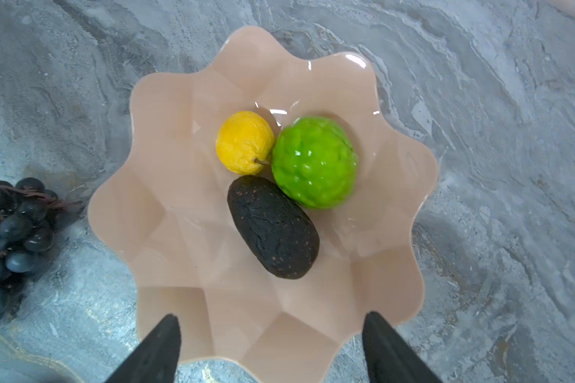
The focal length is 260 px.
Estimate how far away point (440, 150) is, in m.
0.271
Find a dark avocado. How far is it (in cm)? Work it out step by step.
Pixel: (276, 228)
Edge pixels: (236, 179), (308, 269)
Apparent size = √((308 − 236)² + (269 − 179)²) = 115 px
True size ≈ 8.8 cm
Depth = focal length × true size / apparent size = 260 × 8.8 / 115 = 19.9 cm
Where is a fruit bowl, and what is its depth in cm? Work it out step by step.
Pixel: (276, 325)
Edge pixels: (219, 357), (323, 57)
Apparent size = √((323 − 219)² + (357 − 57)²) = 318 px
True size ≈ 23.4 cm
Depth = focal length × true size / apparent size = 260 × 23.4 / 318 = 19.1 cm
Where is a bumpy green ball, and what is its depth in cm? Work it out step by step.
Pixel: (314, 157)
Edge pixels: (272, 162), (357, 162)
Apparent size = 357 − 272 = 85 px
True size ≈ 6.3 cm
Depth = focal length × true size / apparent size = 260 × 6.3 / 85 = 19.3 cm
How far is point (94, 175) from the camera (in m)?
0.255
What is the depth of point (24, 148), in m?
0.258
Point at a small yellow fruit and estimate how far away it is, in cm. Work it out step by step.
Pixel: (245, 140)
Edge pixels: (230, 170), (257, 114)
Apparent size = √((257 − 230)² + (170 − 114)²) = 62 px
True size ≈ 4.8 cm
Depth = focal length × true size / apparent size = 260 × 4.8 / 62 = 20.1 cm
